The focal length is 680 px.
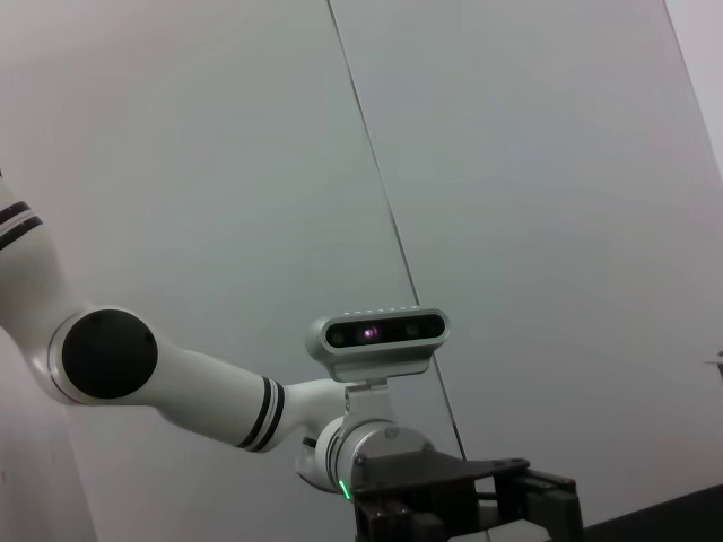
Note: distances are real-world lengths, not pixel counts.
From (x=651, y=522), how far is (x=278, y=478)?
15.18 inches

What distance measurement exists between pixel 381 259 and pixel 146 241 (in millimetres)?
248

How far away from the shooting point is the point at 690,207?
31.42 inches

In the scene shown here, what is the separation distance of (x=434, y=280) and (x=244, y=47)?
0.33 metres

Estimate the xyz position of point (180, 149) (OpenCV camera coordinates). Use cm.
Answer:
(-20.2, -13.2, 73.6)

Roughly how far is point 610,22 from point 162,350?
2.141 ft

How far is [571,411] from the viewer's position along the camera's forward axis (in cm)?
75.1

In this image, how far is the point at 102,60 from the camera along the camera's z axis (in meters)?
0.74

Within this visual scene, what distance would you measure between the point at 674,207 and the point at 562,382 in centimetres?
24.5

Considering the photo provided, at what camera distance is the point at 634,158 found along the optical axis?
0.80 m

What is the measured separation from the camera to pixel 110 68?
740 millimetres

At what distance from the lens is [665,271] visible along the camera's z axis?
30.90 inches

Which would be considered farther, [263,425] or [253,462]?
[253,462]

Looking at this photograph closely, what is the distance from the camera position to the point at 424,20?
2.578 feet

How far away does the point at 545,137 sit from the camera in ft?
2.58

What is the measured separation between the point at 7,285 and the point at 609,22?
70.3 centimetres

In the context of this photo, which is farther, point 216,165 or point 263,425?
point 216,165

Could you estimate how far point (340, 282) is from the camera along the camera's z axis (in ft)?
2.41

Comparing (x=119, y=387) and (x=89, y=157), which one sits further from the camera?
(x=89, y=157)

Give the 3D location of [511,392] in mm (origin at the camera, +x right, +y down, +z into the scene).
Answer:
(154, 130, 745)

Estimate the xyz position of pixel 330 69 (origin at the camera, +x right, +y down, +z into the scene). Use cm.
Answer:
(-4.3, -22.7, 76.5)
